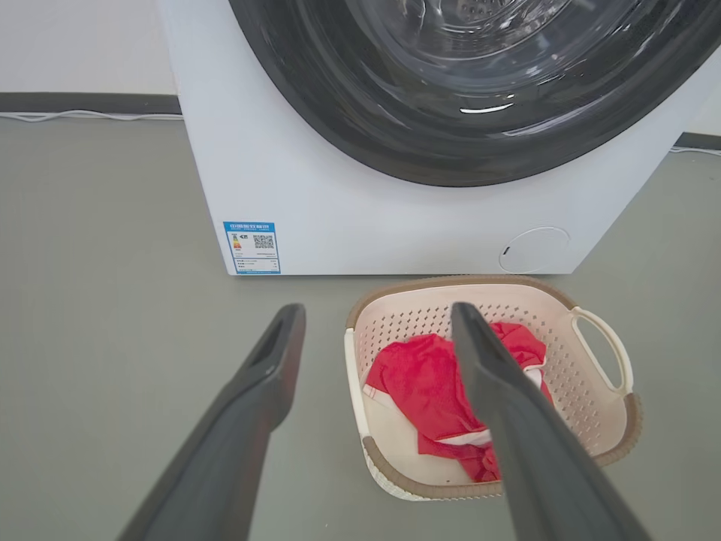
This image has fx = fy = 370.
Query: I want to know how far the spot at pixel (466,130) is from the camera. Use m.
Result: The spot at pixel (466,130) sits about 0.404 m away.
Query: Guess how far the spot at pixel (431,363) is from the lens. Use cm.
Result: The camera is 52.5 cm from the spot at pixel (431,363).
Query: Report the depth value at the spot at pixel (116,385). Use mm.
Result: The spot at pixel (116,385) sits about 524 mm away.
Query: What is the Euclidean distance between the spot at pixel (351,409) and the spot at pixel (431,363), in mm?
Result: Straight line: 128 mm.
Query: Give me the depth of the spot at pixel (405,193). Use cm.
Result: Maybe 49.4 cm.
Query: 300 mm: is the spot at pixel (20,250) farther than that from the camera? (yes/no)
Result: Yes.
